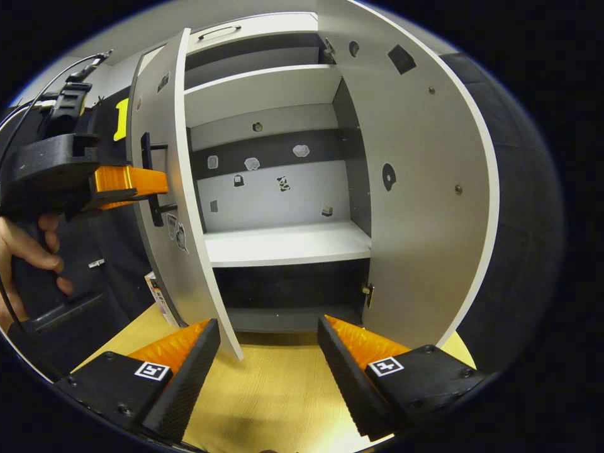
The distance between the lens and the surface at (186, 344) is three inches.
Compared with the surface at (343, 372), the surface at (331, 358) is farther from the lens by one inch.
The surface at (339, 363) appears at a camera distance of three inches.
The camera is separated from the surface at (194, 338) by three inches.
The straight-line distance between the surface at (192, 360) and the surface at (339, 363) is three inches.
